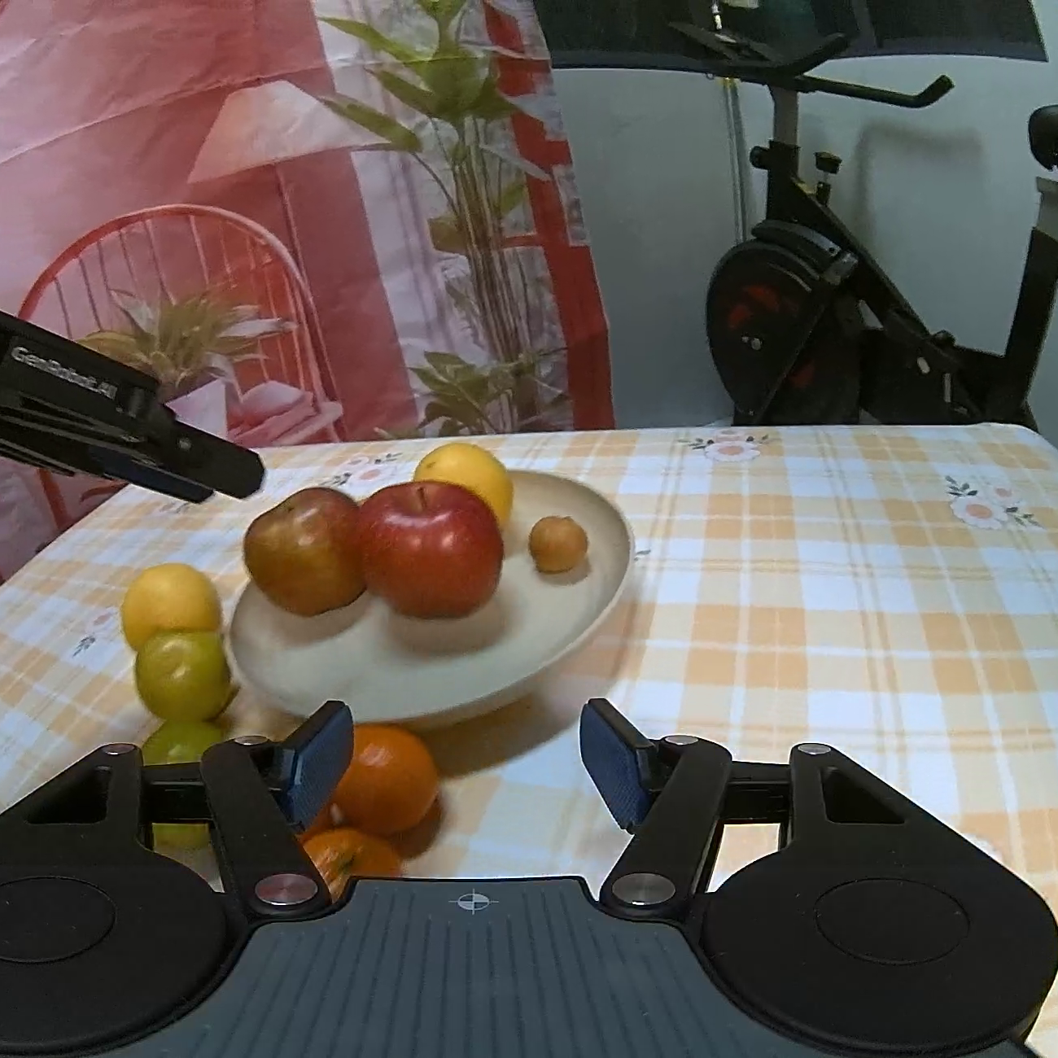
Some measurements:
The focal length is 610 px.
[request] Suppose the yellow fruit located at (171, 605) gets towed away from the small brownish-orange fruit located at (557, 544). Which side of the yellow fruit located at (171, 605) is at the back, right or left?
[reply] right
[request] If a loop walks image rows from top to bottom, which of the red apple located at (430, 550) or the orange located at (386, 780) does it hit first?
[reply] the red apple
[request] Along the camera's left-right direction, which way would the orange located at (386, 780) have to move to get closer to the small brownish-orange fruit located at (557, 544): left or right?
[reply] right
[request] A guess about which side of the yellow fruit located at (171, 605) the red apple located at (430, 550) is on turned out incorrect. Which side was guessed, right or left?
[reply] left
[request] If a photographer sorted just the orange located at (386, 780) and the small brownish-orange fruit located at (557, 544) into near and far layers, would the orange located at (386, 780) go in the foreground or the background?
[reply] the foreground
